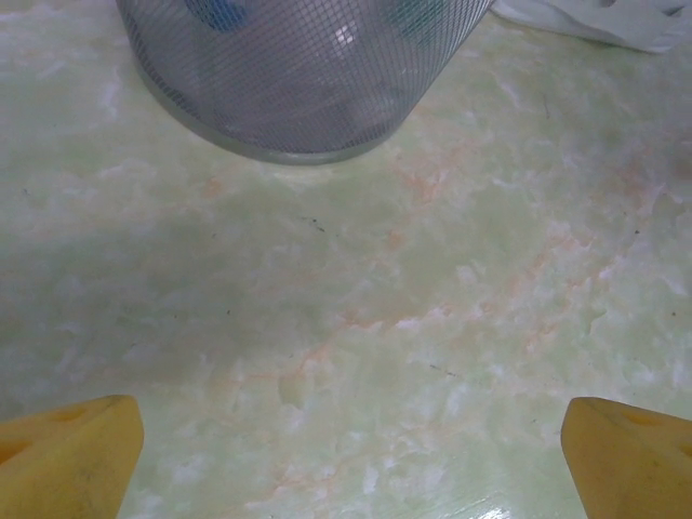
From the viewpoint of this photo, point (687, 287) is 35.0 cm away.
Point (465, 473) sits 24.7 cm from the camera.
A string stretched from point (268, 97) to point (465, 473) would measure 23.9 cm.
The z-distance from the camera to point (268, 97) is 22.5 cm.
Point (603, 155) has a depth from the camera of 37.8 cm.
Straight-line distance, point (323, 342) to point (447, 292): 9.2 cm.
